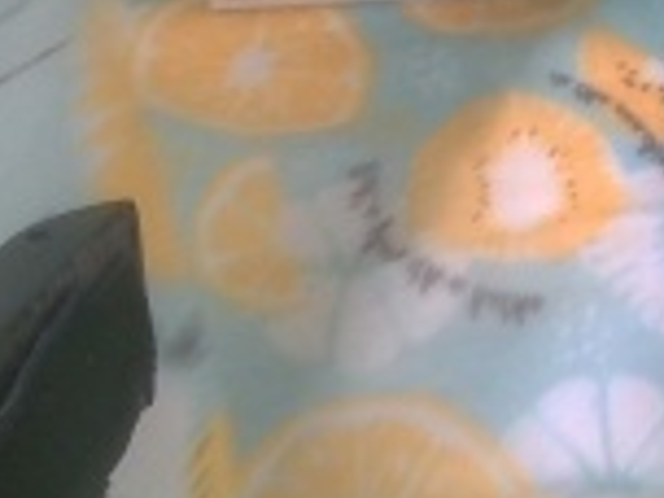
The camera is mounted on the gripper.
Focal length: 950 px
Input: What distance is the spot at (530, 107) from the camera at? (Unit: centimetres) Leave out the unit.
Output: 19.4
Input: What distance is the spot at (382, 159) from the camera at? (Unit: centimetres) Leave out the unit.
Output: 18.9
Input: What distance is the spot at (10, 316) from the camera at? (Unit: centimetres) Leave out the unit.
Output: 7.6
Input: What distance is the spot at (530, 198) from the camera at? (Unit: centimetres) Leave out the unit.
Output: 18.7
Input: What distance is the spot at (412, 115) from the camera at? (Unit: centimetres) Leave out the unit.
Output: 19.3
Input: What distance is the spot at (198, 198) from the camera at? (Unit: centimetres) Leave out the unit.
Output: 18.4
